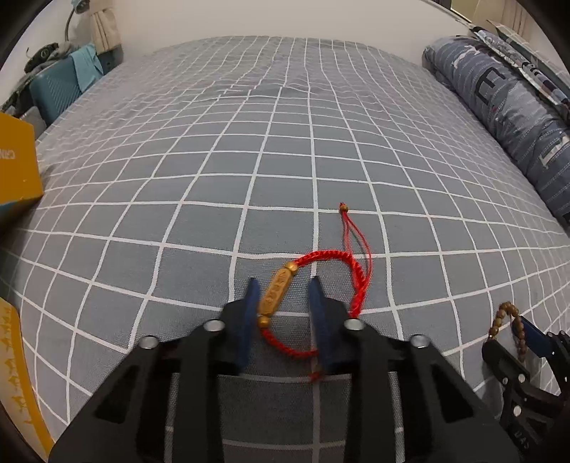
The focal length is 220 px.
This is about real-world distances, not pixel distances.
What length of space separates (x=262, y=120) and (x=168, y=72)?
1.645 ft

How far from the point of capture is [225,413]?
7.5 centimetres

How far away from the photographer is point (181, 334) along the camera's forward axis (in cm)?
9.8

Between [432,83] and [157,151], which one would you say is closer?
[157,151]

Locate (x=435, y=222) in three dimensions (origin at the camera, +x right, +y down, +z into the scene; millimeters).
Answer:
(131, -10, 157)

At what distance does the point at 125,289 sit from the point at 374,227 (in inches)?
6.87

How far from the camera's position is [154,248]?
128mm

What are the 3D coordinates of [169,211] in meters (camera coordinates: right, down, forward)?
(-0.086, -0.017, 0.149)

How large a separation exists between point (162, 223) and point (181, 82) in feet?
1.505

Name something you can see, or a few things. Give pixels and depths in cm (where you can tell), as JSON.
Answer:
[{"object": "yellow cardboard box", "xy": [18, 167]}, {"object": "rolled blue patterned quilt", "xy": [499, 107]}, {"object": "long gold barrel charm", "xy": [278, 297], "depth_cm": 11.1}, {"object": "white grid", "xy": [249, 160], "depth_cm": 19.2}]

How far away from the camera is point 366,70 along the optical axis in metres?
0.495

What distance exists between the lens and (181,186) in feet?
0.545

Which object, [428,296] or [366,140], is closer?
[428,296]

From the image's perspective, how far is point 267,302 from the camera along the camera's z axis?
0.360ft

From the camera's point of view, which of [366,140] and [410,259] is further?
[366,140]

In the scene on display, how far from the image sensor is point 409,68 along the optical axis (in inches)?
22.02

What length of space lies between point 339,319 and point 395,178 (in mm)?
165

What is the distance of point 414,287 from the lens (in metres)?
0.120
